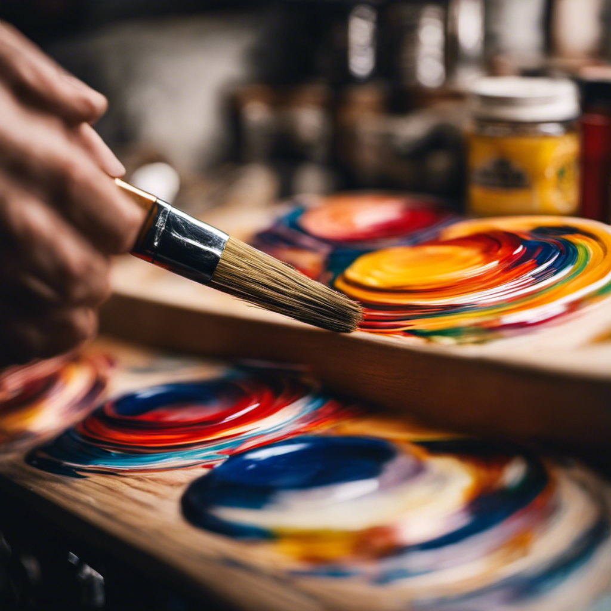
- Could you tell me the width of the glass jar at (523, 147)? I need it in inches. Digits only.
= 2.3
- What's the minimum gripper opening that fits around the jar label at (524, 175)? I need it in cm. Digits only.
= 5.7
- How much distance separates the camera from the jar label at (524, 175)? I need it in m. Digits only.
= 0.488
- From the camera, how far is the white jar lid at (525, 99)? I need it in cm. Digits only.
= 48.1
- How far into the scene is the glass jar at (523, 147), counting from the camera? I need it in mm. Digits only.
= 485
